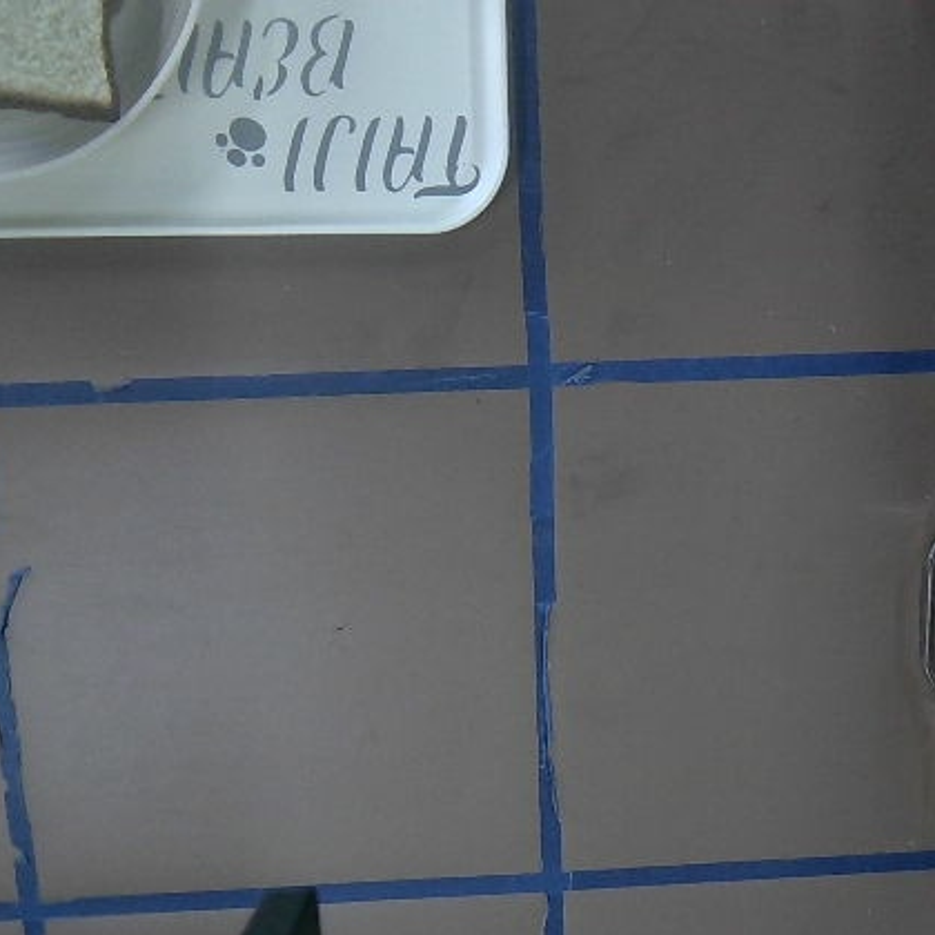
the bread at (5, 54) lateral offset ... Left 210 mm
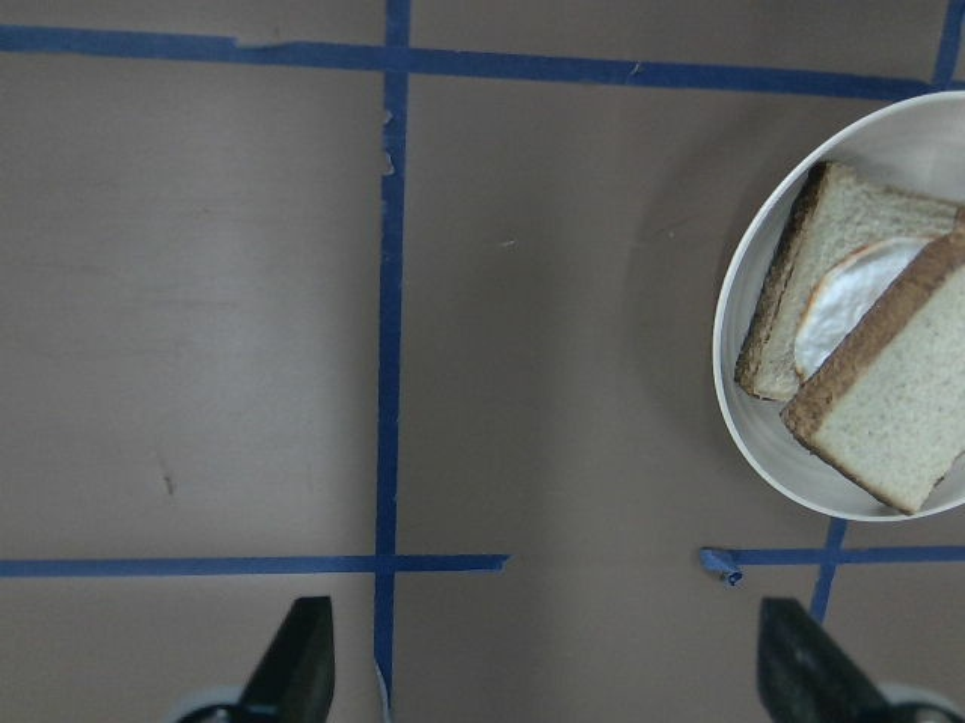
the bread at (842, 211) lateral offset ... Right 140 mm
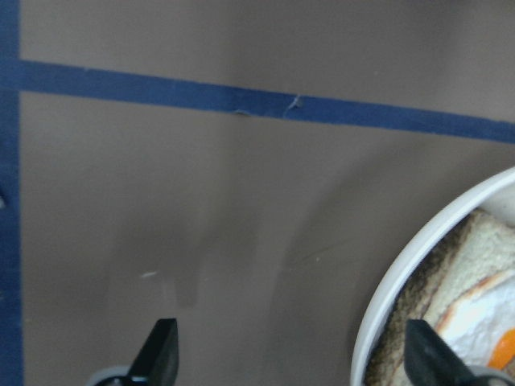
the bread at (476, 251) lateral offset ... Right 86 mm
